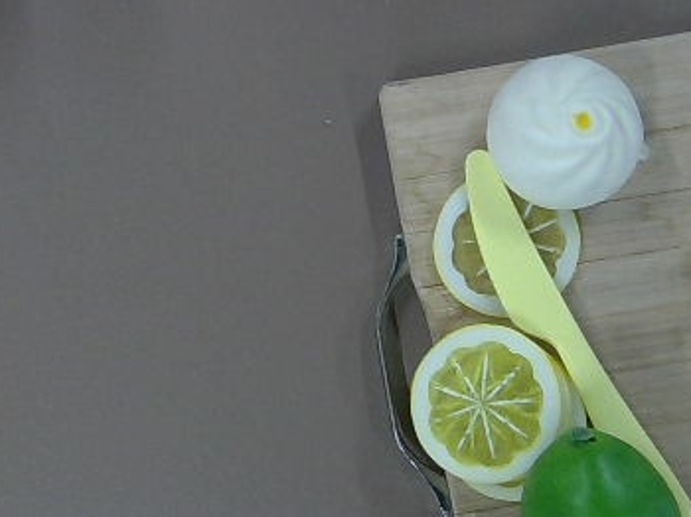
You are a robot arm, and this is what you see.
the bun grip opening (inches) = 2
